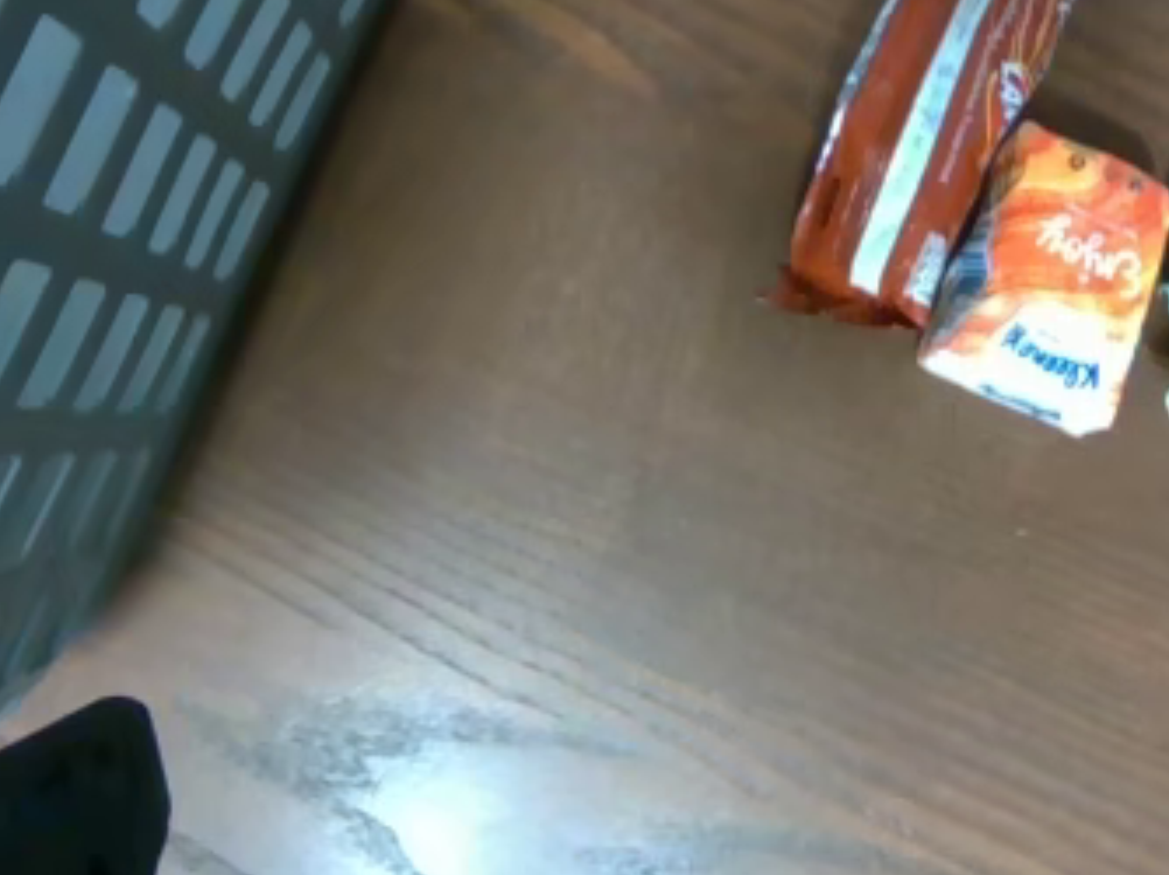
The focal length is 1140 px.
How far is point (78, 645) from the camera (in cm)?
32.4
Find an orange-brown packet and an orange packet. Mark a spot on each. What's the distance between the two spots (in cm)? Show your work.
Orange-brown packet: pixel (953, 61), depth ≈ 31.1 cm
Orange packet: pixel (1055, 264), depth ≈ 30.5 cm
Difference across the image ≈ 6.2 cm
Depth difference = 31.1 − 30.5 = 0.6 cm
Straight-line distance = √(difference across the image² + depth difference²) = √(6.2² + 0.6²) = 6.2 cm
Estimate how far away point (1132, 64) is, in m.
0.35
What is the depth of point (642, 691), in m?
0.33
